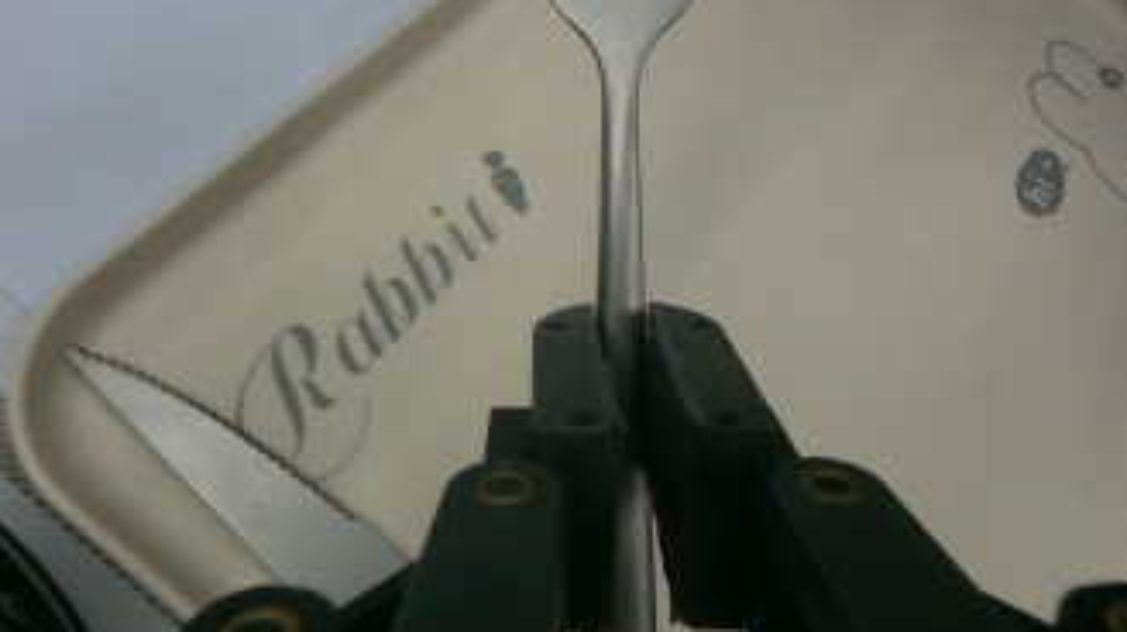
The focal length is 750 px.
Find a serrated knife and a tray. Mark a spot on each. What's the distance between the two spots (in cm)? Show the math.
Serrated knife: at (321, 547), depth ≈ 16.4 cm
Tray: at (967, 170), depth ≈ 25.6 cm
Difference across the image ≈ 21.8 cm
Depth difference = 25.6 - 16.4 = 9.2 cm
Total distance = √(difference across the image² + depth difference²) = √(21.8² + 9.2²) = 23.7 cm
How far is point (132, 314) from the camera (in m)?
0.171
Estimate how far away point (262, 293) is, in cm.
18.0
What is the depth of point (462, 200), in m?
0.202
